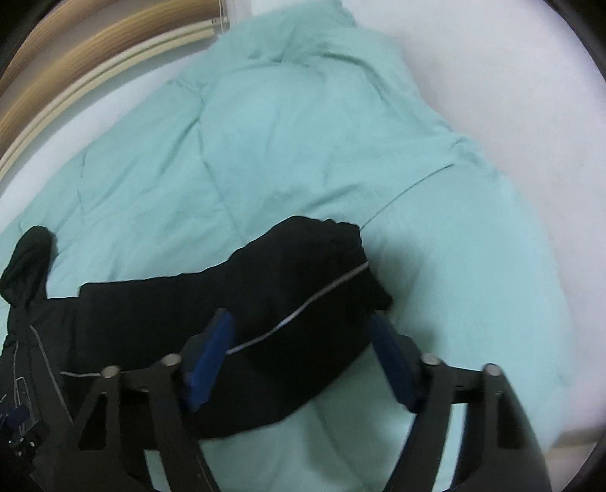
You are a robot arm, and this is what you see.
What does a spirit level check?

Whether a surface is level or plumb

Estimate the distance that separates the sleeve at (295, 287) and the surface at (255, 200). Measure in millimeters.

The straight-line distance between the sleeve at (295, 287) and the surface at (255, 200) is 119 millimeters.

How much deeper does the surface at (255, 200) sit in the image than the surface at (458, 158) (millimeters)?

Along the optical axis, the surface at (255, 200) is offset behind the surface at (458, 158) by 71 millimeters.

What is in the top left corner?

Something brown and wood-like

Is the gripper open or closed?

Open

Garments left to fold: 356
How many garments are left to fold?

356 garments

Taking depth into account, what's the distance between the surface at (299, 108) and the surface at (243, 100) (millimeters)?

The distance separating the surface at (299, 108) and the surface at (243, 100) is roughly 98 millimeters.

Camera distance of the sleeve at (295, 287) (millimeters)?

The distance between the lens and the sleeve at (295, 287) is 186 millimeters.

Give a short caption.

Dark garment on rumpled teal bedding

